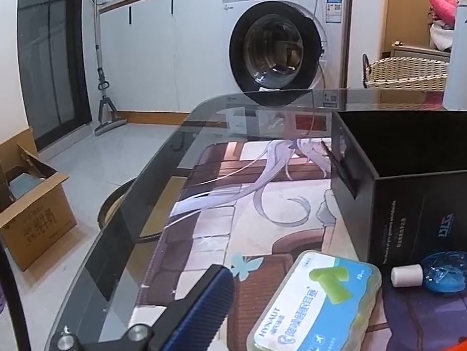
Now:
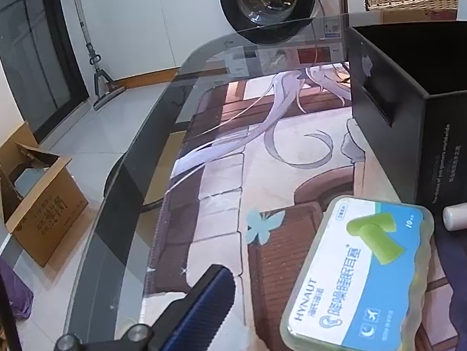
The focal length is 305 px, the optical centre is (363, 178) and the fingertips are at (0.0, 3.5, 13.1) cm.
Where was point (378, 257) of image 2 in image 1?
[330, 298]
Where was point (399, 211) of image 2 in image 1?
[353, 266]
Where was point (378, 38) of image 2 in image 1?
[357, 123]
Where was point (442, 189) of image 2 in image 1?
[390, 252]
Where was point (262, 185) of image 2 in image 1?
[247, 235]
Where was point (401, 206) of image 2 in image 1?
[356, 263]
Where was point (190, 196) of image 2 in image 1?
[185, 234]
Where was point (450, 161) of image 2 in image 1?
[397, 230]
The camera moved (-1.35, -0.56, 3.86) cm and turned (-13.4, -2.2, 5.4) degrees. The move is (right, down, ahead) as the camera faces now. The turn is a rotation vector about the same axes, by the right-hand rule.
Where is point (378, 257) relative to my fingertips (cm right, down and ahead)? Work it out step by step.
In image 1: (330, 298)
Lens distortion: too large to triangulate
Depth by eye: about 12.7 cm
Right of the camera = (x - centre x) * depth / focal length = (378 - 363) * 12.7 / 305 = 0.6 cm
Down from the camera = (y - centre y) * depth / focal length = (257 - 178) * 12.7 / 305 = 3.3 cm
Offset = (right, down, depth) - fingertips = (0.6, 3.3, 12.7) - (0.0, 3.5, 13.1) = (0.6, -0.2, -0.4) cm
Is that point where the fingertips would close? yes
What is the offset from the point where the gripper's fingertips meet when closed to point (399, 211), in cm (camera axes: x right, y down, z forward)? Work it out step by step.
In image 1: (353, 266)
Lens distortion: small
With the camera's turn undone = (353, 266) rotated by (13.4, 2.2, -5.4) degrees = (370, 192)
Disparity in x = 370 - 399 = -29 px
Pixels from centre = 370 - 363 = 7 px
Depth = (focal length * move right - pixels from centre * move ahead) / disparity = (305 * (-1.35) - 7 * 3.86) / (-29) = (-411.75 - 27.02) / (-29) = -438.77 / (-29) = 15.1 cm
Right of the camera = (x - centre x) * depth / focal length = (399 - 363) * 15.1 / 305 = 1.8 cm
Down from the camera = (y - centre y) * depth / focal length = (211 - 178) * 15.1 / 305 = 1.6 cm
Offset = (right, down, depth) - fingertips = (1.8, 1.6, 15.1) - (0.0, 3.5, 13.1) = (1.8, -1.9, 2.0) cm
Is that point where the fingertips would close? no
